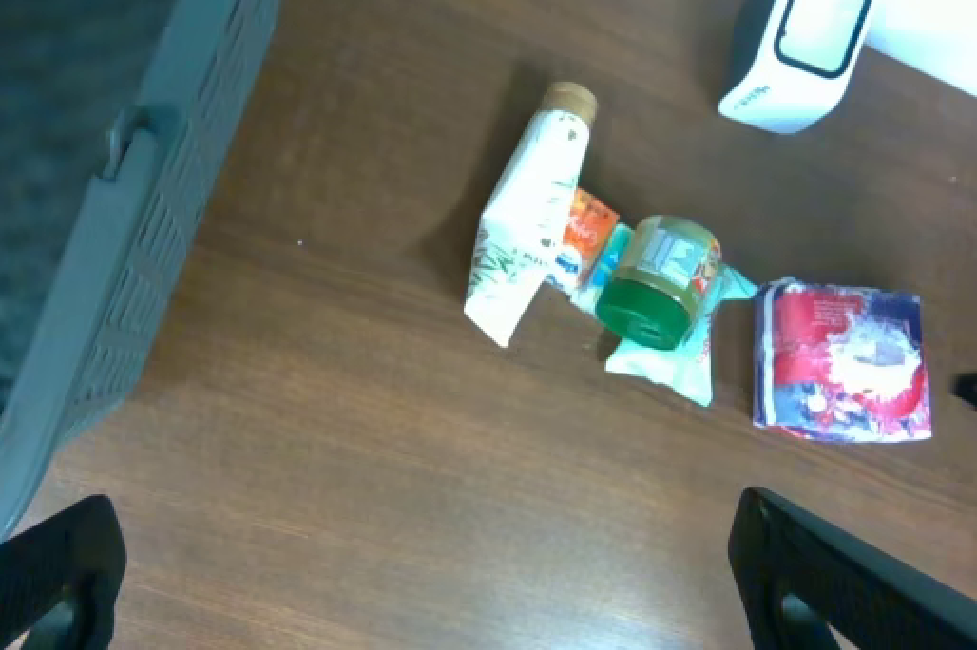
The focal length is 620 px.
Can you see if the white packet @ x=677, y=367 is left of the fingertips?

No.

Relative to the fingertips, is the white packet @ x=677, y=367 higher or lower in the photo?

In the photo, the white packet @ x=677, y=367 appears higher than the fingertips.

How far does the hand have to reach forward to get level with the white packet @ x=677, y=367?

Estimated 342 mm.

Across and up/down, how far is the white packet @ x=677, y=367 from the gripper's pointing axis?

Shift 192 mm right and 181 mm down.

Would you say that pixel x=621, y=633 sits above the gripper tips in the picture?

No.

